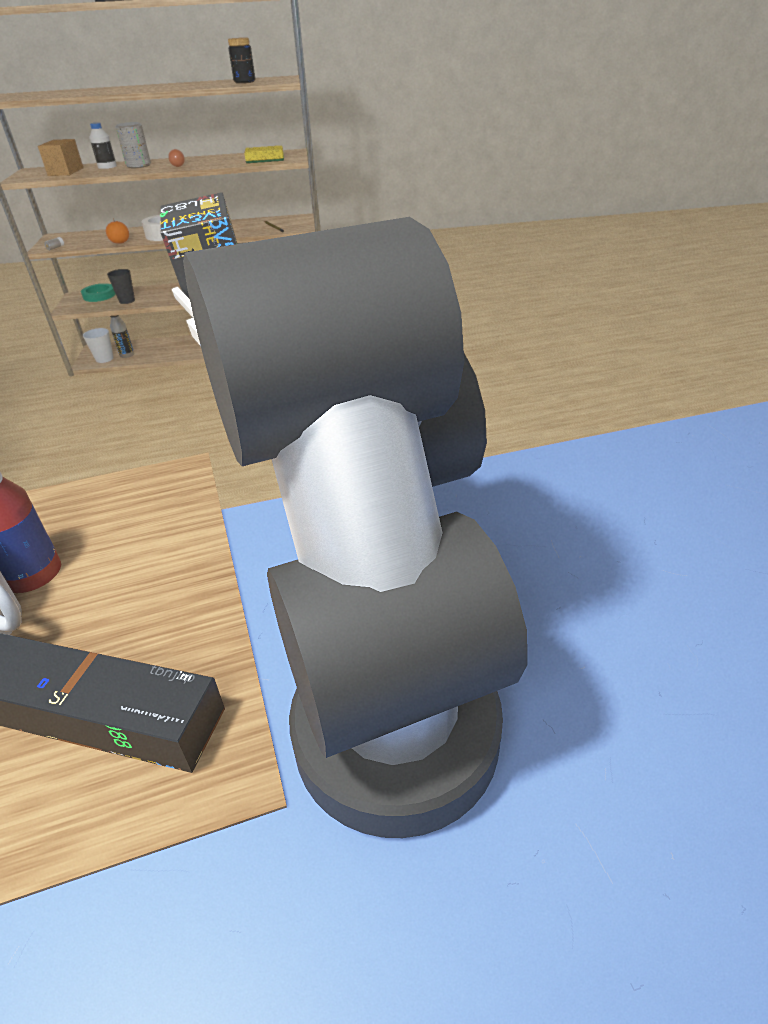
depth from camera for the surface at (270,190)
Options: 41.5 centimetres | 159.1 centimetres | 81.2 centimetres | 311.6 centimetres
311.6 centimetres
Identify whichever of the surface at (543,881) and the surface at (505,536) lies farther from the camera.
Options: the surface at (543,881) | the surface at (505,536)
the surface at (505,536)
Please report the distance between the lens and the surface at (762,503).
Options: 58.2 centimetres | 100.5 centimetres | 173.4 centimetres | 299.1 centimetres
58.2 centimetres
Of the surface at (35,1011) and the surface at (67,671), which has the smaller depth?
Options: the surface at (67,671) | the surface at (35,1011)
the surface at (35,1011)
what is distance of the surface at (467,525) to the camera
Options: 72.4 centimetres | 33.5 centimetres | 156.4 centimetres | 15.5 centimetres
33.5 centimetres
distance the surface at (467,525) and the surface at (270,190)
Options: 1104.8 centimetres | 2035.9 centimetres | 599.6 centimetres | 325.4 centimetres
325.4 centimetres
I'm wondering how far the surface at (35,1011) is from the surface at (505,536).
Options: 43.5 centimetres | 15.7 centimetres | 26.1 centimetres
43.5 centimetres
